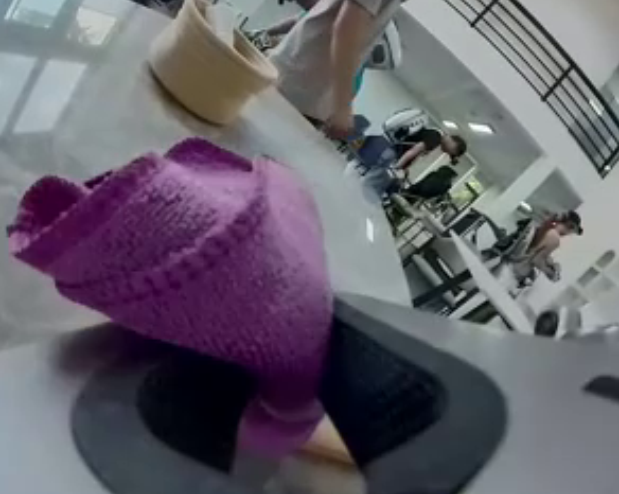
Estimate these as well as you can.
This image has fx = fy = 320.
straight-line distance the beige basket located at (204,60) to the spot at (480,1):
5.0 m
depth order the beige basket located at (204,60) vs the spot at (208,15) - farther:
The spot at (208,15)
viewer distance to the spot at (545,160):
4.0 m
measured depth of the spot at (501,73):
3.6 m
